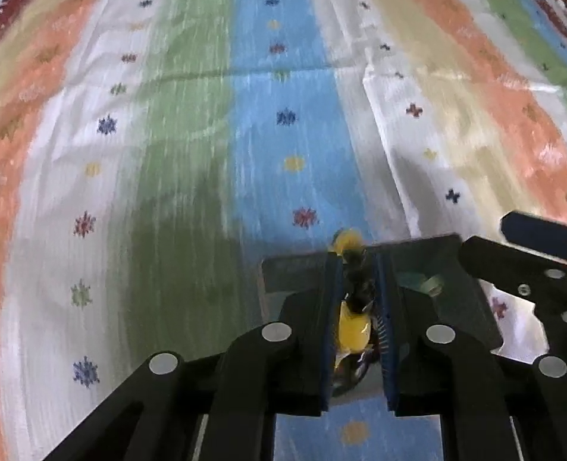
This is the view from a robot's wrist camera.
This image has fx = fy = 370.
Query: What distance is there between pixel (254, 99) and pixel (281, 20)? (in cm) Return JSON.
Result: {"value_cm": 16.3}
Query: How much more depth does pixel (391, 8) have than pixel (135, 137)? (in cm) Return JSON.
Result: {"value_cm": 14.5}
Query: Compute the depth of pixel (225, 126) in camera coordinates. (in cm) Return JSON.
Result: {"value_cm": 34.9}
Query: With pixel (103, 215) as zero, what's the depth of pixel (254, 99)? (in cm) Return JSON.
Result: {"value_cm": 8.0}
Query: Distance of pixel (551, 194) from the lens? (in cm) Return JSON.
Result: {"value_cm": 33.6}
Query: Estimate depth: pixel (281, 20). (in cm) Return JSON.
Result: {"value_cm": 43.9}
